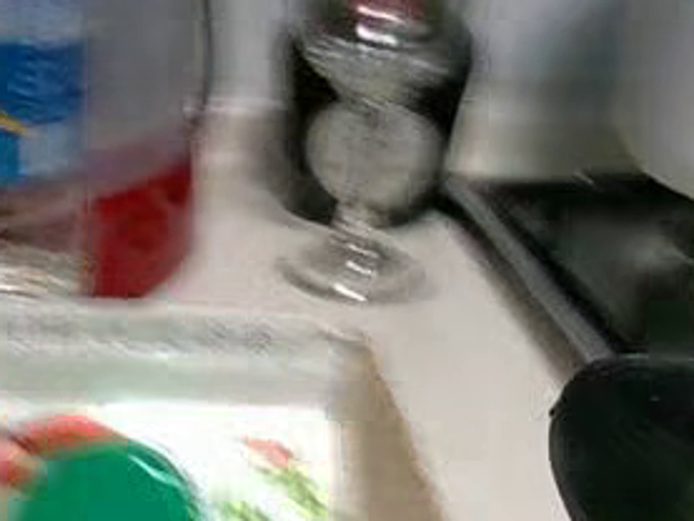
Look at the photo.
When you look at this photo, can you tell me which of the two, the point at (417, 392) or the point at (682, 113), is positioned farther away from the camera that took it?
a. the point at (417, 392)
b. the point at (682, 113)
b.

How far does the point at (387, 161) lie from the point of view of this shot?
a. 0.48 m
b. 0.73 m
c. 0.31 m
a.

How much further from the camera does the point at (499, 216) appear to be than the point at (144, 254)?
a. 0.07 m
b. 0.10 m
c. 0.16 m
b.

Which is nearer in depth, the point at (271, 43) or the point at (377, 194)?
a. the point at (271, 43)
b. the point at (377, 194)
b.

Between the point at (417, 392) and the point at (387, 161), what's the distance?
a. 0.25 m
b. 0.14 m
b.

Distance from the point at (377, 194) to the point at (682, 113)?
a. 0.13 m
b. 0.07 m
a.

